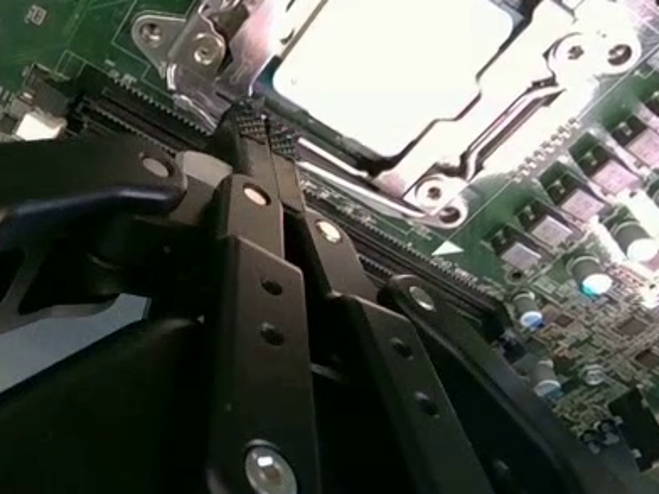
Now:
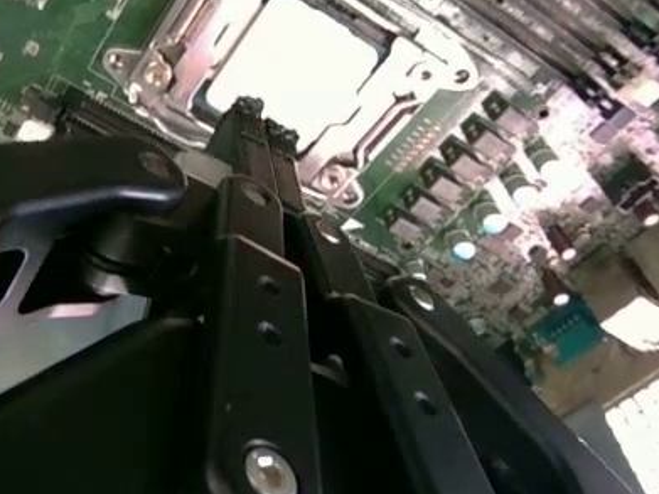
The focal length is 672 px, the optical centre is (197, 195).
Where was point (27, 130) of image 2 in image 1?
[29, 125]
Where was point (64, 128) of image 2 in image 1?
[80, 123]
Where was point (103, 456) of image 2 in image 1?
on the gripper
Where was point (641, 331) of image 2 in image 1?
out of view
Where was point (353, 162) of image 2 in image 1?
[459, 170]
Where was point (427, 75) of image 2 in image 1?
[576, 52]
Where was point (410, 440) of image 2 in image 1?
on the gripper
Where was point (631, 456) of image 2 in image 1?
out of view
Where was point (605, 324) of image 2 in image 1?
out of view
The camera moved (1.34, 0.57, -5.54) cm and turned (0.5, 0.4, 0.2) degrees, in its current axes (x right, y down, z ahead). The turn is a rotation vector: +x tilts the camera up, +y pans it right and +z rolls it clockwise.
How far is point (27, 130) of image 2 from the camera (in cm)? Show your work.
In image 1: (29, 125)
Lens distortion: small
With the camera's turn undone = (29, 125) rotated by (-0.5, -0.4, -0.2) degrees = (24, 131)
Parallax in x = 24 - 27 = -3 px, too small to triangulate
Estimated depth ≈ 21.2 cm
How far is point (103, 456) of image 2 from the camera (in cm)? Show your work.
In image 1: it moves with the camera, so can't triangulate
Estimated depth ≈ 6.5 cm
